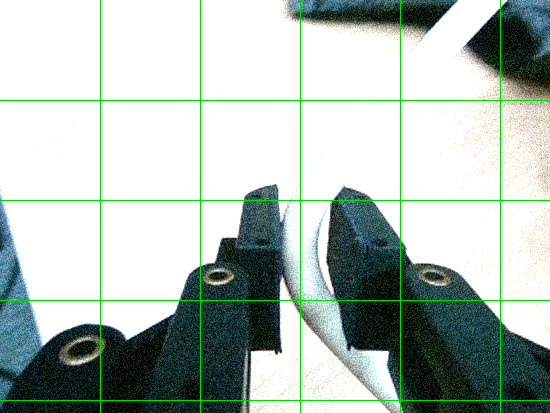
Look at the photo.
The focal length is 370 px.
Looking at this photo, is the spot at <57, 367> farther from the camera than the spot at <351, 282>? no
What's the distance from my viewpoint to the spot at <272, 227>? 3.4 inches
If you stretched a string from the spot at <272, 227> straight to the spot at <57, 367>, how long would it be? 1.9 inches
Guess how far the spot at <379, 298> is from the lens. 3.1 inches
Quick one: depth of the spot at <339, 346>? 3.6 inches
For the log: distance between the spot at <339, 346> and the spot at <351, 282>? 0.8 inches
